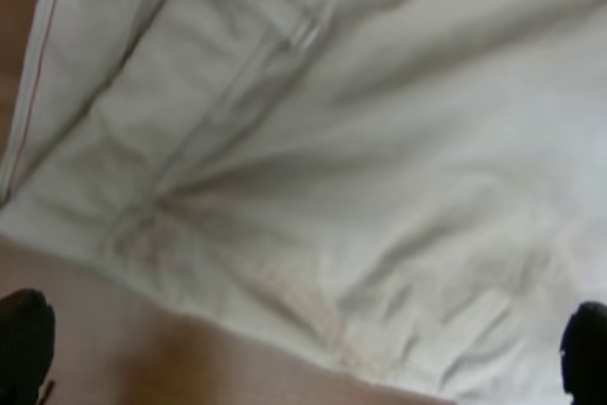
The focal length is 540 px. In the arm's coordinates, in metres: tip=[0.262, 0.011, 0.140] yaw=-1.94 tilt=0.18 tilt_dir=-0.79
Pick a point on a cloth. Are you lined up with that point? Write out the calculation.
Cloth: at (464, 114)
Spot straight below the gripper: (285, 107)
Offset right in the image ≈ 0.081 m
Offset up in the image ≈ -0.003 m
Image right, in the arm's axes = (cos(yaw), sin(yaw)) = (cos(-1.94), sin(-1.94)) = (-0.361, -0.933)
Image up, in the arm's axes = (-sin(yaw), cos(yaw)) = (0.933, -0.361)
Move = offset right · image right + offset up · image up = 0.081 · (-0.361, -0.933) + (-0.003) · (0.933, -0.361) = (-0.032, -0.074) m
New position = tip + move = (0.262, 0.011) + (-0.032, -0.074) = (0.230, -0.063) m
Length of the move = √((-0.032)² + (-0.074)²) = 0.081 m
Lined up (within 0.02 m)? 0.081 ≥ 0.02, so no
